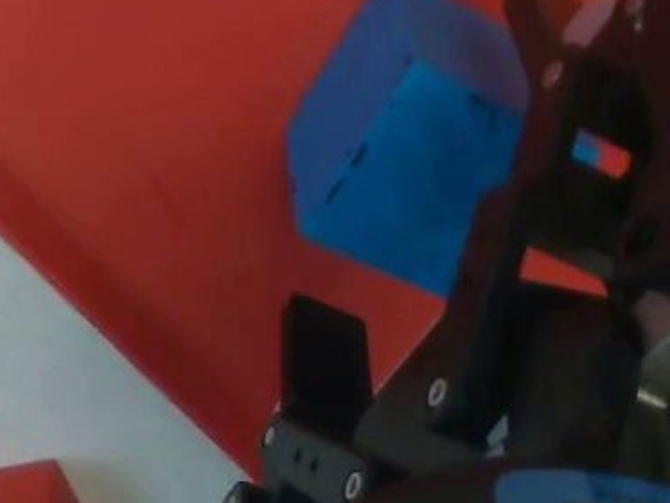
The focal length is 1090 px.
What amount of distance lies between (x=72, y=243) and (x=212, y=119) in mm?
54

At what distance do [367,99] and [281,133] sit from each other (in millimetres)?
58

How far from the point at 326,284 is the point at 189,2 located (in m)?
0.094

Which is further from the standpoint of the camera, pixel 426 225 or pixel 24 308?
pixel 24 308

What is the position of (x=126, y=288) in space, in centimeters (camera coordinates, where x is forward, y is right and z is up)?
(31.1, -6.0, -1.1)

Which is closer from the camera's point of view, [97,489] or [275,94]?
[275,94]

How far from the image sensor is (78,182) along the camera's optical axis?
11.42 inches

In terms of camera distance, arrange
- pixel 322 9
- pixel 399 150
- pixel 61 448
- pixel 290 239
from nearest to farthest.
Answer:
pixel 399 150
pixel 322 9
pixel 290 239
pixel 61 448

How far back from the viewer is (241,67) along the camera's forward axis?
0.898 ft

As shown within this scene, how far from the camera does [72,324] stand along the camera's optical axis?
12.66 inches

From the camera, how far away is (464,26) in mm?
245

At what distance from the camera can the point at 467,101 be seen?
22.1cm

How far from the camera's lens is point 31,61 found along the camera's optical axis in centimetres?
26.8

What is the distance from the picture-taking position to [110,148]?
285 mm

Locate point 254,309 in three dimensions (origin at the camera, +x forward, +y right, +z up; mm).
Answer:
(321, -24, -17)

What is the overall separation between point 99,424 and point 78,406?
0.033ft

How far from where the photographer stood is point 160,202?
0.296 meters

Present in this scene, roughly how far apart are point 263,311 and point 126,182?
0.192 feet

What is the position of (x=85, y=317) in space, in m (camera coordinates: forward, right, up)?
(0.320, -0.074, -0.019)

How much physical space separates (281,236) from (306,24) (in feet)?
0.209

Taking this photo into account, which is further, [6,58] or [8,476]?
[8,476]

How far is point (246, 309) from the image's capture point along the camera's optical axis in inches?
12.63

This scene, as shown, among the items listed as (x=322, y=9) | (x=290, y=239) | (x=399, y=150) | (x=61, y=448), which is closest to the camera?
(x=399, y=150)
